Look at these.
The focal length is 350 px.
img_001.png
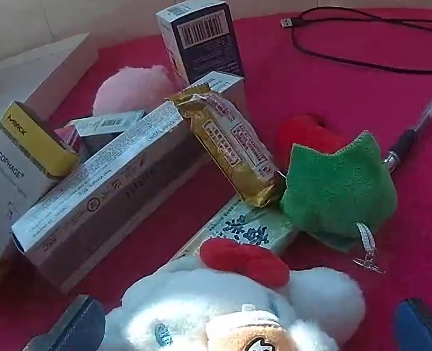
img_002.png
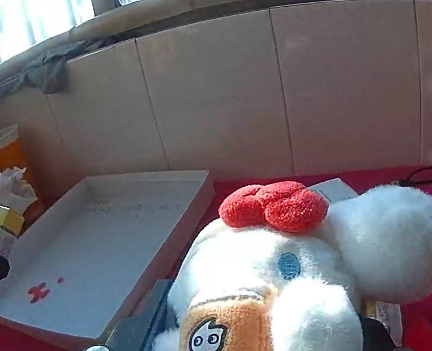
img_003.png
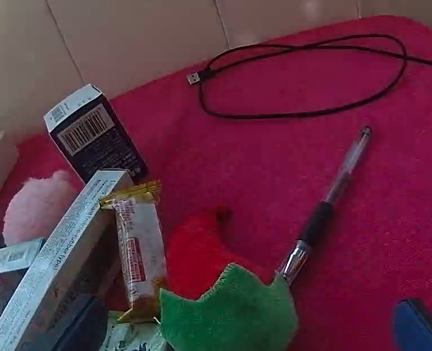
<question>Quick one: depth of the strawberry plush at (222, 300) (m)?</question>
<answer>0.121</answer>
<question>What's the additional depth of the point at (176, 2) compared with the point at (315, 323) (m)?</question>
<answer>0.248</answer>
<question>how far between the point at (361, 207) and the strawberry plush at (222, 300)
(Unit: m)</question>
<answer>0.115</answer>
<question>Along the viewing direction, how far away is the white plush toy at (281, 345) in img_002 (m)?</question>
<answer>0.066</answer>
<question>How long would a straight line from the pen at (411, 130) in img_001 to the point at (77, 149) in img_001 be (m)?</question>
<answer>0.220</answer>
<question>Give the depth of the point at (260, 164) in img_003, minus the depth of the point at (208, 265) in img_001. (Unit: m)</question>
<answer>0.122</answer>
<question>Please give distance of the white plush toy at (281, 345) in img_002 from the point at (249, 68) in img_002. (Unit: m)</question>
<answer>0.442</answer>
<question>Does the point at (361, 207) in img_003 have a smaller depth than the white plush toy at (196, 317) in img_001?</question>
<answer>nope</answer>
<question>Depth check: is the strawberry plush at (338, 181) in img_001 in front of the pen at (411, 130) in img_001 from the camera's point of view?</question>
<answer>yep</answer>
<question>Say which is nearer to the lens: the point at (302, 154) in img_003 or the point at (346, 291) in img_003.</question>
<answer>point at (346, 291) in img_003</answer>
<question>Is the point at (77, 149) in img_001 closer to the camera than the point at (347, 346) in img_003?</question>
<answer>nope</answer>
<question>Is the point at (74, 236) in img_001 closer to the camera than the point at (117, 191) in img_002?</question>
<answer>yep</answer>
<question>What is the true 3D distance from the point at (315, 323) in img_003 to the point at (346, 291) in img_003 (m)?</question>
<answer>0.023</answer>
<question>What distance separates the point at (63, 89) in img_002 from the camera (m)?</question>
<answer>0.542</answer>
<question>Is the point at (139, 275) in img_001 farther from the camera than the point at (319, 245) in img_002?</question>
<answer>yep</answer>
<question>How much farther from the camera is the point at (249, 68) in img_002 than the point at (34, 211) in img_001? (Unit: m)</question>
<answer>0.293</answer>
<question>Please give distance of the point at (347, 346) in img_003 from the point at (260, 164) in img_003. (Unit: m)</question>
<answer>0.146</answer>
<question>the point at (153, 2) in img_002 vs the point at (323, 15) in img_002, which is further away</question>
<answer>point at (153, 2) in img_002</answer>
